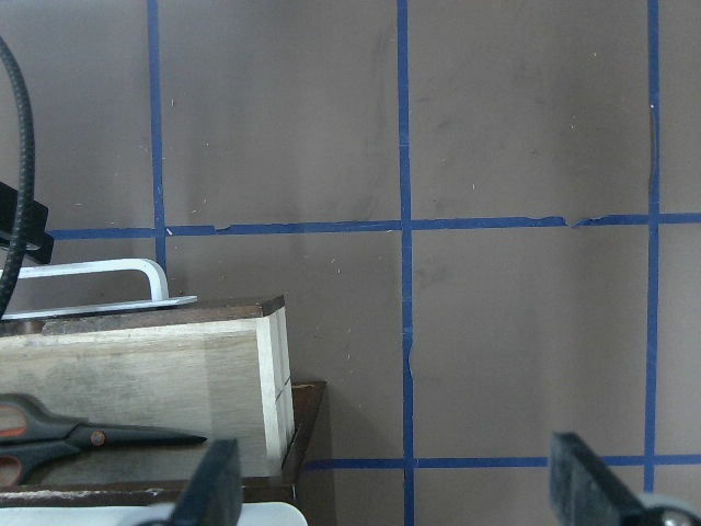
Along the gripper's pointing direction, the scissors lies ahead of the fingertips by 21.6 cm.
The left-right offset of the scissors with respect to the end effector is 25.6 cm to the left.
